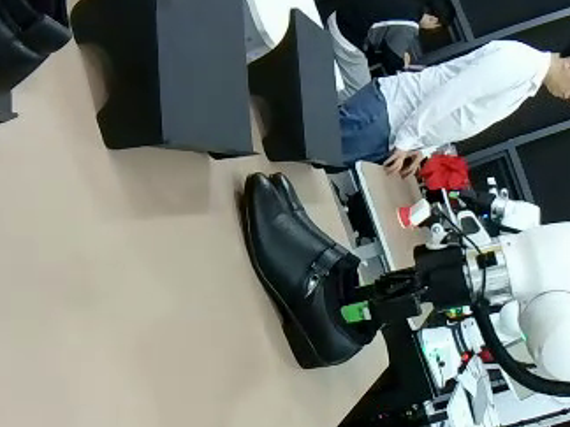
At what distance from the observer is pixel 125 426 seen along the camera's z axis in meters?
0.468

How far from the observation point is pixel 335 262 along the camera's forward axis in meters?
0.819

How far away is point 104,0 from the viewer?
596 millimetres

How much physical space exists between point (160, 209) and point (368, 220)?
1.658 metres

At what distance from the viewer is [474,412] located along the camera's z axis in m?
2.445

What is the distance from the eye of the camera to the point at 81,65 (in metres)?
0.597

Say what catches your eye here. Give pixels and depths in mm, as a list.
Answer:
- shoes [289, 248]: 807 mm

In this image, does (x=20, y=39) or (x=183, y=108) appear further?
(x=183, y=108)

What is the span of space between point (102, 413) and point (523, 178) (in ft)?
14.379

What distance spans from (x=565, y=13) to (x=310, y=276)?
4201 millimetres

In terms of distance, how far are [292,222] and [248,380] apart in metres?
0.232

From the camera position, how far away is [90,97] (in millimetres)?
594

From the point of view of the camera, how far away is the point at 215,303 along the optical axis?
675mm

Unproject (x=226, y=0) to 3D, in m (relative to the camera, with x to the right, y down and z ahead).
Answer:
(-0.073, -0.250, 0.723)

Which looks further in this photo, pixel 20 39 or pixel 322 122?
pixel 322 122

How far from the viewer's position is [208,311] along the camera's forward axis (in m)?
0.659

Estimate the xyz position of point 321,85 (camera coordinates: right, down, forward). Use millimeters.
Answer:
(57, -217, 1063)

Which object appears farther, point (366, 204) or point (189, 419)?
point (366, 204)
